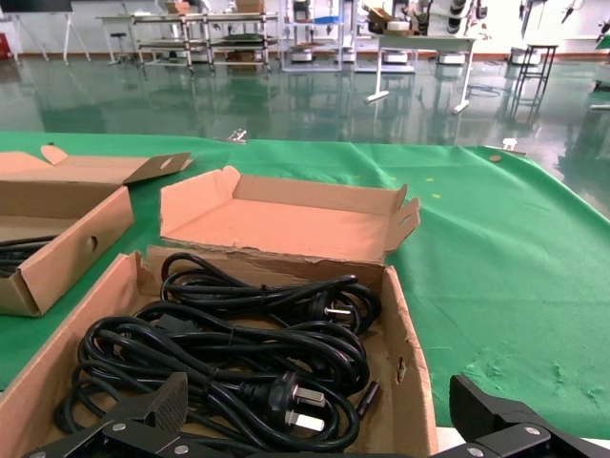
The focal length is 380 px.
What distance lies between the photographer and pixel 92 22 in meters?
5.413

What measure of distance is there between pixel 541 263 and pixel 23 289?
50.9 cm

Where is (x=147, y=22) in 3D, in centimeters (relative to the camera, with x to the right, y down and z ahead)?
(-223.4, -291.8, 516.6)

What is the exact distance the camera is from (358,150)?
681 millimetres

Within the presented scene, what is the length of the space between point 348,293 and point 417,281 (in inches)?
4.14

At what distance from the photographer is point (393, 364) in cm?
27.3

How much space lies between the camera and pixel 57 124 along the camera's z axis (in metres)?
3.454

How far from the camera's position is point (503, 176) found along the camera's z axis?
0.592 meters

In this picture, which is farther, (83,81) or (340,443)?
(83,81)

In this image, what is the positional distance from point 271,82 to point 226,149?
170.05 inches

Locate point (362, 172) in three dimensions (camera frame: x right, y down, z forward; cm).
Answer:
(8.9, -9.5, 60.2)

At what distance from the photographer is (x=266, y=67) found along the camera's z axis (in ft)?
16.857

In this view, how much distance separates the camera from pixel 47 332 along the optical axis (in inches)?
12.82

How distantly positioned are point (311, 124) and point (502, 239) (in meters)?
3.120

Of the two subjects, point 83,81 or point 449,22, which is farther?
point 83,81

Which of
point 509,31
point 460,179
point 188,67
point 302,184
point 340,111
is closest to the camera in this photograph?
point 302,184

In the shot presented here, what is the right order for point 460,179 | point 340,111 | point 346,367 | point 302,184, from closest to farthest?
point 346,367
point 302,184
point 460,179
point 340,111

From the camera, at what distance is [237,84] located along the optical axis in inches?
181.20

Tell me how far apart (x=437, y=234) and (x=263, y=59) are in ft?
17.338

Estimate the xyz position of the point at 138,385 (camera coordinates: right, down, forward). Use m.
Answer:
(-0.113, 0.104, 0.250)

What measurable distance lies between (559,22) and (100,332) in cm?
607.3

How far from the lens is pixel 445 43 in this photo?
3.063 m

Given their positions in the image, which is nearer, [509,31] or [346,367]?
[346,367]
